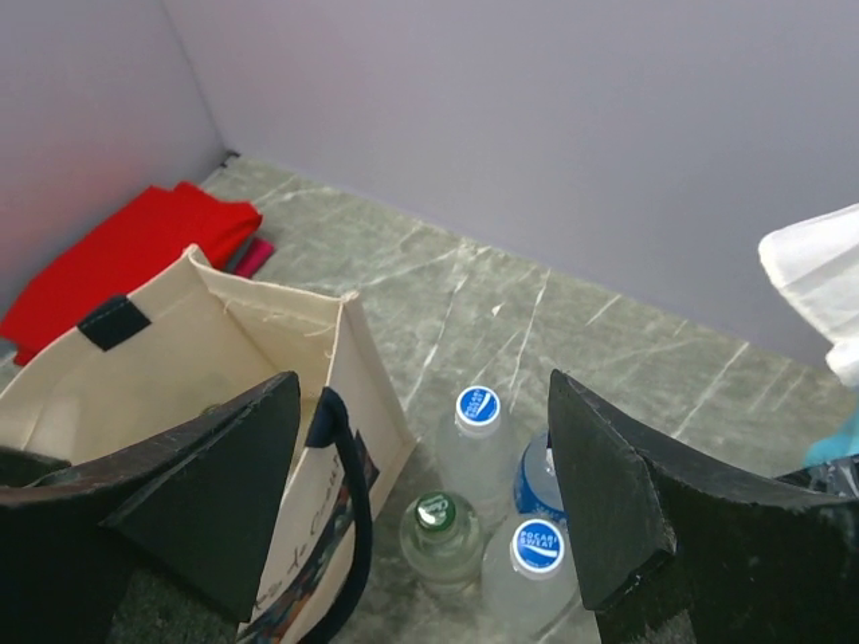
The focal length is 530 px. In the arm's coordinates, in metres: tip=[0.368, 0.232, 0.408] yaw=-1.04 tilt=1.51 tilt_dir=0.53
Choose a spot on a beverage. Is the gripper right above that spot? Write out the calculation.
Beverage: pixel (439, 526)
Spot straight below the gripper: (470, 603)
Offset right in the image ≈ -0.014 m
Offset up in the image ≈ 0.022 m
Image right, in the arm's axes = (cos(yaw), sin(yaw)) = (cos(-1.04), sin(-1.04)) = (0.506, -0.862)
Image up, in the arm's axes = (-sin(yaw), cos(yaw)) = (0.862, 0.506)
Move = offset right * image right + offset up * image up = -0.014 * (0.506, -0.862) + 0.022 * (0.862, 0.506) = (0.012, 0.023) m
New position = tip + move = (0.368, 0.232) + (0.012, 0.023) = (0.380, 0.255) m
Distance to move = sqrt(0.012^2 + 0.023^2) = 0.026 m
Lined up (within 0.02 m)? 0.026 >= 0.02, so no
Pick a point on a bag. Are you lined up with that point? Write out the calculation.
Bag: pixel (168, 352)
Spot straight below the gripper: (470, 603)
Offset right in the image ≈ -0.218 m
Offset up in the image ≈ 0.143 m
Image right, in the arm's axes = (cos(yaw), sin(yaw)) = (cos(-1.04), sin(-1.04)) = (0.506, -0.862)
Image up, in the arm's axes = (-sin(yaw), cos(yaw)) = (0.862, 0.506)
Move = offset right * image right + offset up * image up = -0.218 * (0.506, -0.862) + 0.143 * (0.862, 0.506) = (0.013, 0.260) m
New position = tip + move = (0.368, 0.232) + (0.013, 0.260) = (0.381, 0.492) m
Distance to move = sqrt(0.013^2 + 0.260^2) = 0.260 m
Lined up (within 0.02 m)? 0.260 >= 0.02, so no
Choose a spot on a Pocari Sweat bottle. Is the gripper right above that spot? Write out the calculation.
Pocari Sweat bottle: pixel (475, 443)
Spot straight below the gripper: (470, 603)
Offset right in the image ≈ 0.012 m
Offset up in the image ≈ 0.075 m
Image right, in the arm's axes = (cos(yaw), sin(yaw)) = (cos(-1.04), sin(-1.04)) = (0.506, -0.862)
Image up, in the arm's axes = (-sin(yaw), cos(yaw)) = (0.862, 0.506)
Move = offset right * image right + offset up * image up = 0.012 * (0.506, -0.862) + 0.075 * (0.862, 0.506) = (0.071, 0.028) m
New position = tip + move = (0.368, 0.232) + (0.071, 0.028) = (0.439, 0.260) m
Distance to move = sqrt(0.071^2 + 0.028^2) = 0.076 m
Lined up (within 0.02 m)? 0.076 >= 0.02, so no
